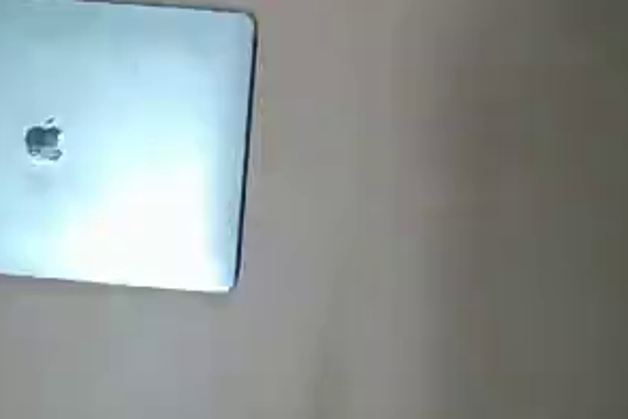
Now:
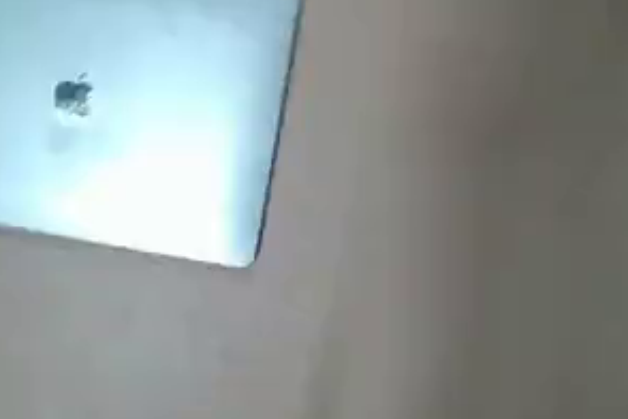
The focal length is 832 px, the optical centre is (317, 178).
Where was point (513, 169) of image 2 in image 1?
[479, 171]
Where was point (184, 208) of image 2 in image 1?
[162, 239]
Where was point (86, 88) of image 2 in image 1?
[55, 132]
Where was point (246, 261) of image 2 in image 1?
[228, 286]
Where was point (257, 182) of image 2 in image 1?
[230, 207]
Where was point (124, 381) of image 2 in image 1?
[119, 414]
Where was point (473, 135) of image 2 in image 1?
[436, 141]
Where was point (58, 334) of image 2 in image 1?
[50, 374]
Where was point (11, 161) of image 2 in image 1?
out of view
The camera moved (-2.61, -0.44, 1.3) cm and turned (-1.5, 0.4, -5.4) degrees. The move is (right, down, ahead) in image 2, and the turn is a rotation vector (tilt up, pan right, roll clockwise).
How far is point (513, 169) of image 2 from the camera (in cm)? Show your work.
Match in image 1: (479, 171)
Lens distortion: small
Without the rotation = (479, 171) rotated by (1.5, -0.4, 5.4) degrees = (474, 164)
Shift in x = 474 - 513 = -39 px
Pixels from centre = 474 - 317 = 157 px
Depth = (focal length * move right - pixels from centre * move ahead) / shift = (832 * (-2.61) - 157 * 1.3) / (-39) = (-2171.52 - 204.1) / (-39) = -2375.62 / (-39) = 60.9 cm
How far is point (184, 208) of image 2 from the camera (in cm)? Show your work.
Match in image 1: (162, 239)
Lens distortion: small
Without the rotation = (162, 239) rotated by (1.5, -0.4, 5.4) degrees = (152, 202)
Shift in x = 152 - 184 = -32 px
Pixels from centre = 152 - 317 = -165 px
Depth = (focal length * move right - pixels from centre * move ahead) / shift = (832 * (-2.61) - (-165) * 1.3) / (-32) = (-2171.52 - (-214.5)) / (-32) = -1957.02 / (-32) = 61.2 cm
